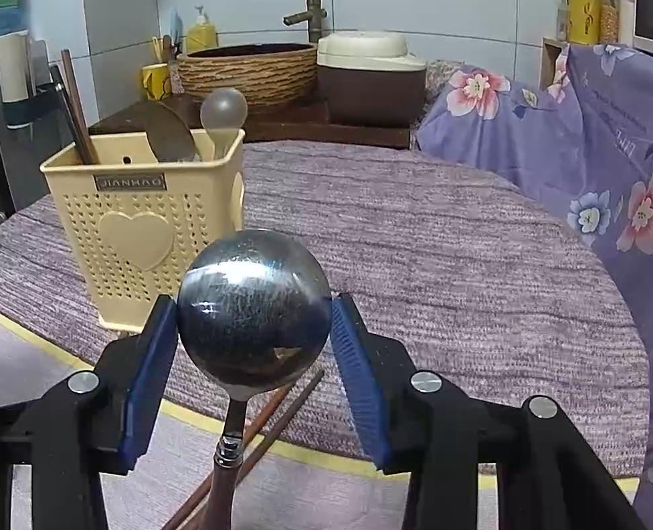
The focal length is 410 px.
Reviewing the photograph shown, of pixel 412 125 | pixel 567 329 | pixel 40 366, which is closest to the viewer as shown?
pixel 40 366

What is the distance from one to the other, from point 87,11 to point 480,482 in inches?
46.47

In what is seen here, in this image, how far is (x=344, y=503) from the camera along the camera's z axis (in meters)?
0.215

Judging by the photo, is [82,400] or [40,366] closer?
[82,400]

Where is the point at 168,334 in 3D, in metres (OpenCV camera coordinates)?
(-0.041, 0.020, 0.104)

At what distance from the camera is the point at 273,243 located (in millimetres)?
129

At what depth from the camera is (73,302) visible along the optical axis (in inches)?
13.60

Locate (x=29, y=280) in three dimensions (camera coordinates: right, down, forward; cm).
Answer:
(-31.7, 2.9, 36.3)

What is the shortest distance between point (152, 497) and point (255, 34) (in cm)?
127.8

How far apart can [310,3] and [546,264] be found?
3.241 feet

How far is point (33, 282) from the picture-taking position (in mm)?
362

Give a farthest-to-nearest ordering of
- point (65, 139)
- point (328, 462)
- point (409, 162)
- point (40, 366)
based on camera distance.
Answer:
1. point (65, 139)
2. point (409, 162)
3. point (40, 366)
4. point (328, 462)

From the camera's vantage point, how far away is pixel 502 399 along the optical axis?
10.71 inches

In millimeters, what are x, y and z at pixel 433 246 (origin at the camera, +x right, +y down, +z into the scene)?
(117, -17, 440)

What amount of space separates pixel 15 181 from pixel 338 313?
107.7cm

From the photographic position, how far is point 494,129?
0.752m

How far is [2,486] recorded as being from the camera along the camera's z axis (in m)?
0.052

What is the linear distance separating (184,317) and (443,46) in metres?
1.273

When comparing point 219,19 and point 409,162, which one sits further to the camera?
point 219,19

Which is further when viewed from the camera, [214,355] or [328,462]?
[328,462]

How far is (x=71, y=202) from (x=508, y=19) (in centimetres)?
130.3

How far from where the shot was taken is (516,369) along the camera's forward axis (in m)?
0.292

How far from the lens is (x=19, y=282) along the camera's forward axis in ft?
1.179
